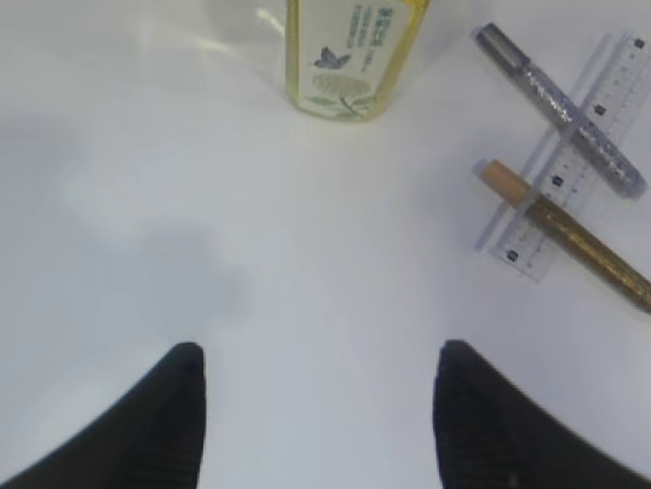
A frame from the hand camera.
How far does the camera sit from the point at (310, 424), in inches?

It's roughly 12.3 in from the lens.

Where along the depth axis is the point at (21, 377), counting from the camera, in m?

I'd estimate 0.305 m.

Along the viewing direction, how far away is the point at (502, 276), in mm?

Estimated at 333 mm.

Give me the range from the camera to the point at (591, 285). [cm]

Approximately 33.6 cm.

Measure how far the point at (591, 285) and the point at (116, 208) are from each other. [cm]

26.4 cm or so.

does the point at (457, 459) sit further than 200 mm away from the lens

no

